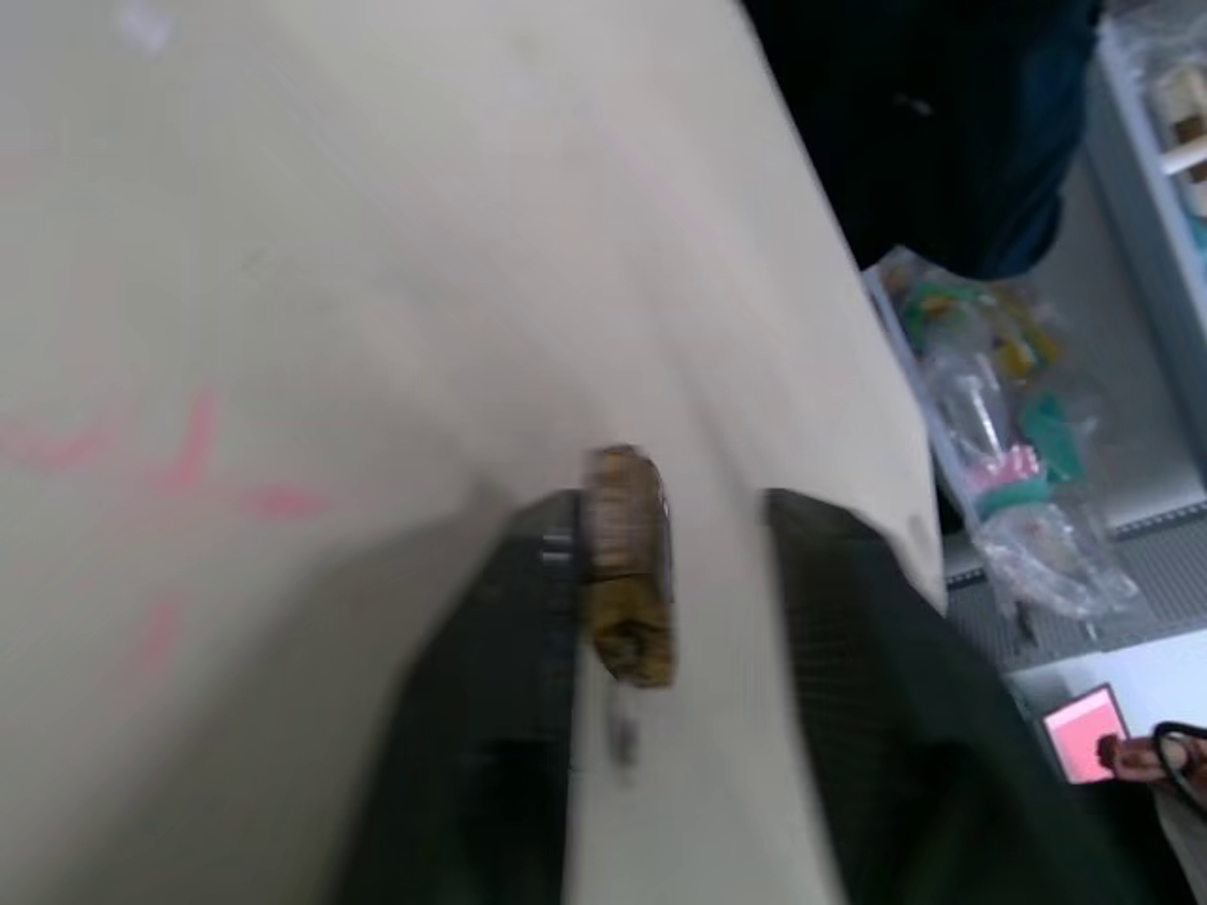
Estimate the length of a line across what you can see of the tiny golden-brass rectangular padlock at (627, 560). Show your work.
Actual size ~ 3.4 cm
Edges: (624, 445), (631, 682)
Size in pixels = sqrt((631 - 624)**2 + (682 - 445)**2) = 237 px
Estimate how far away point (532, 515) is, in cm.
9.3
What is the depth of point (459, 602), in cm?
7.8
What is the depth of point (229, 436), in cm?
7.0
